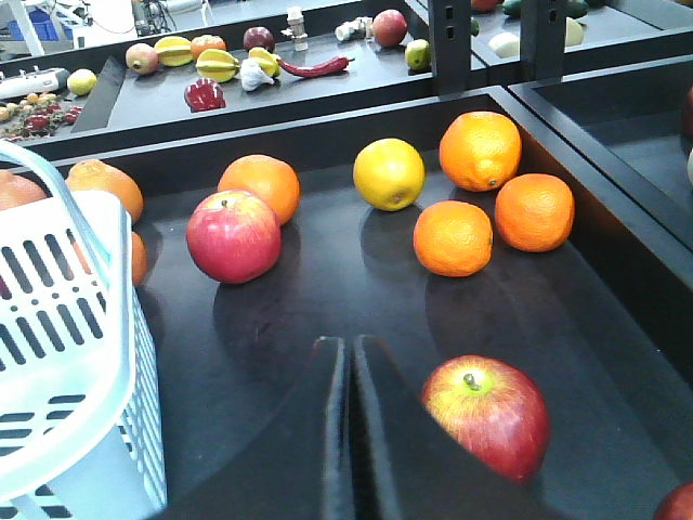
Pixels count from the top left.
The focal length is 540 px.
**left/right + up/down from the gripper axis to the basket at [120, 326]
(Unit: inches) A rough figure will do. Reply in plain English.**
In gripper coordinates, pointing the fingers straight at the basket at [120, 326] calls for a shift of 5 inches to the left and 3 inches down.

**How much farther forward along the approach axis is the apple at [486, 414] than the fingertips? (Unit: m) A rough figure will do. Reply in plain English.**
The gripper's remaining advance to be level with the apple at [486, 414] is 0.15 meters.

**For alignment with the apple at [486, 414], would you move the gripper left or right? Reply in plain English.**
For alignment with the apple at [486, 414], the direction of travel is right.

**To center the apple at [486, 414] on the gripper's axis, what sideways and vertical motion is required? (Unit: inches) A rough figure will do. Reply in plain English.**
The sideways and vertical offset from the gripper's axis to the apple at [486, 414] is 3 inches to the right and 5 inches down.

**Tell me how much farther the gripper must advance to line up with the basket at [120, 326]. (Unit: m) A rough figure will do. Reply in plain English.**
In the gripper's forward direction, the gap from the tips to the basket at [120, 326] measures 0.15 meters.

